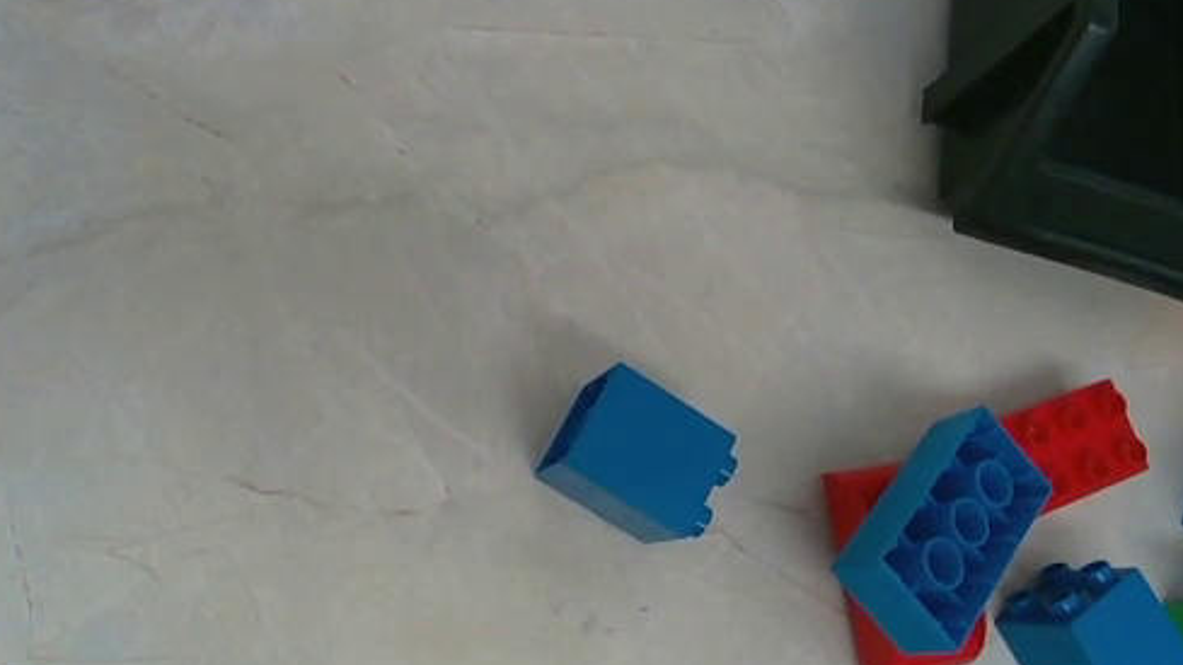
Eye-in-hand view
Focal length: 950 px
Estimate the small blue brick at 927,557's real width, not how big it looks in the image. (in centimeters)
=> around 3.6 cm
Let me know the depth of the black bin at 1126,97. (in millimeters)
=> around 348 mm
